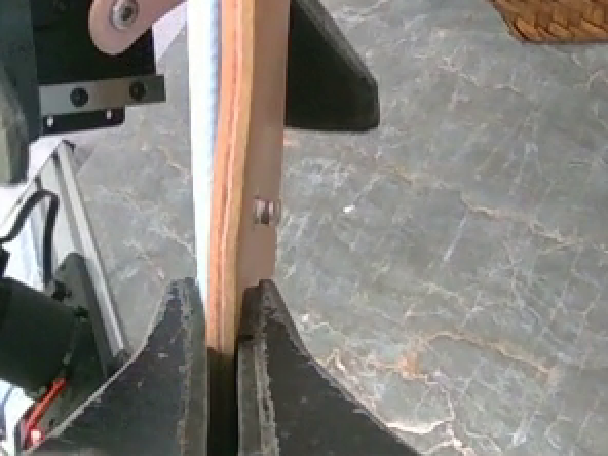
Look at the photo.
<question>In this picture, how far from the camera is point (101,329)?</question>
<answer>approx. 0.58 metres</answer>
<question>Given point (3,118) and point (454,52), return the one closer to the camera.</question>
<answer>point (3,118)</answer>
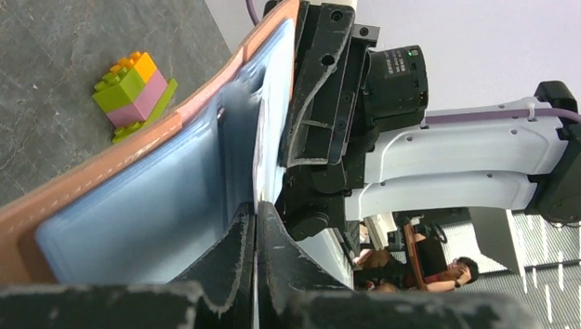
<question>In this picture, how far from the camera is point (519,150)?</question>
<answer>approx. 0.39 metres</answer>
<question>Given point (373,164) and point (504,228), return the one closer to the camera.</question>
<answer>point (373,164)</answer>
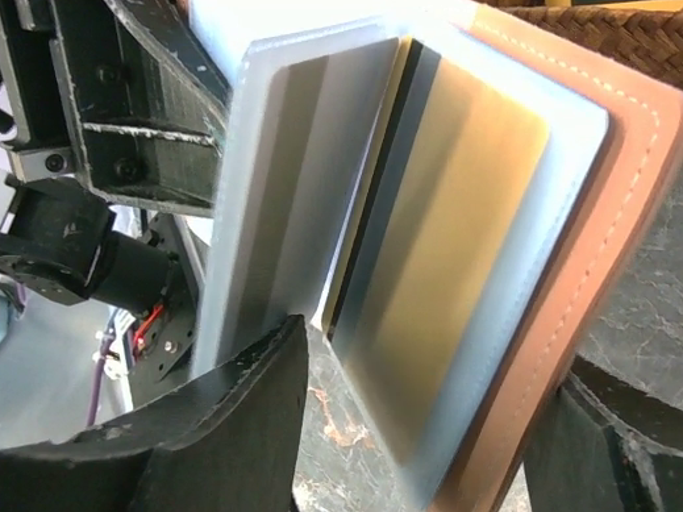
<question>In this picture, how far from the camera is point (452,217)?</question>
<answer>approx. 0.10 metres</answer>
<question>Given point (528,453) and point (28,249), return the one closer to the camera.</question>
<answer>point (528,453)</answer>
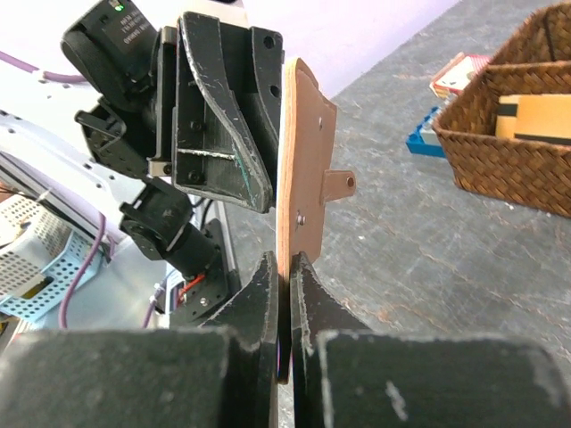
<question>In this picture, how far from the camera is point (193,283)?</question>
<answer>approx. 0.55 metres</answer>
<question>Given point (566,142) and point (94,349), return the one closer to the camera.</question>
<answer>point (94,349)</answer>
